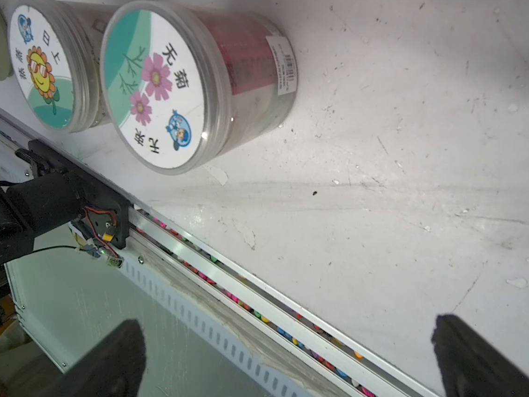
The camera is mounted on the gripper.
[request] Of the pink-flower-lid container at (197, 70) and the sunflower-lidded jar at (57, 31), which do my fingertips lie closer to?
[reply] the pink-flower-lid container
